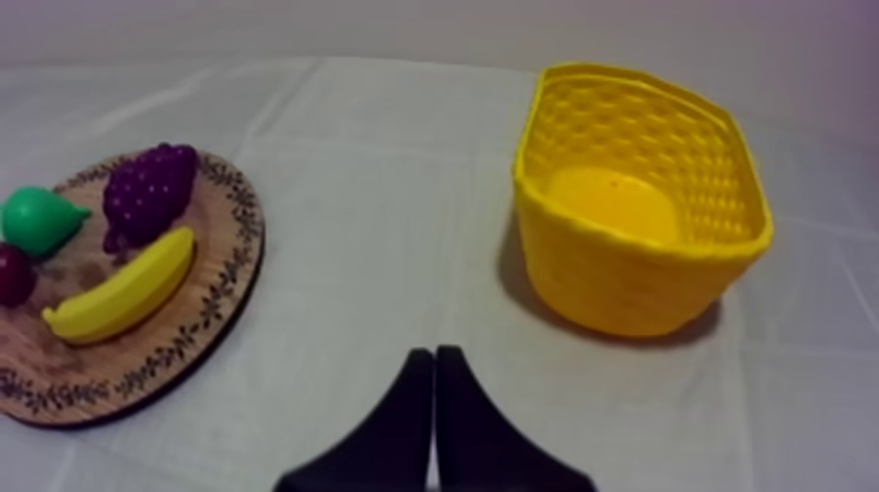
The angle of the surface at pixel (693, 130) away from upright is 15°.
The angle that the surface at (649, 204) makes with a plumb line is 86°.
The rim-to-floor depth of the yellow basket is 10.2 cm.
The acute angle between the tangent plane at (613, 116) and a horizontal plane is 84°.
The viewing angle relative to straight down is 43°.
